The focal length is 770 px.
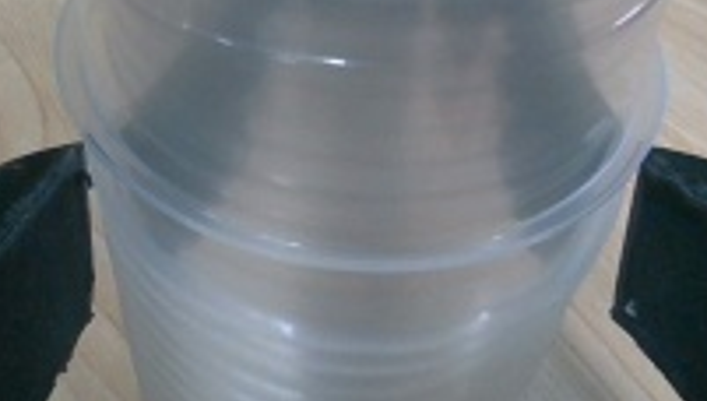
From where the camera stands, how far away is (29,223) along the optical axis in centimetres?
7.7

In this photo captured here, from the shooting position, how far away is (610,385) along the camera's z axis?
188mm

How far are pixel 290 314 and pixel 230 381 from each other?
1.5 centimetres

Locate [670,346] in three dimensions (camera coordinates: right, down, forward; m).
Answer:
(0.037, 0.017, 0.094)

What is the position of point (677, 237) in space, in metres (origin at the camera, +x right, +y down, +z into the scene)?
(0.037, 0.004, 0.092)

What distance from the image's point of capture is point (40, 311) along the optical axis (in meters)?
0.080

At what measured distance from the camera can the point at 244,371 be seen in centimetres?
8.7

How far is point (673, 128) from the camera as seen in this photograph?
0.250 m

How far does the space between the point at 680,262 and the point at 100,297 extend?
0.460ft

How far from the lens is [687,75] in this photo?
0.880 ft

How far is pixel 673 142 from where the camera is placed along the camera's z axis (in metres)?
0.245

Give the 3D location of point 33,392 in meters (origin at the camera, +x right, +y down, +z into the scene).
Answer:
(-0.034, 0.020, 0.079)

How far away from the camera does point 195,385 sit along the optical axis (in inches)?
3.69

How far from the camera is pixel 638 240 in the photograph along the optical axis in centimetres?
9.8
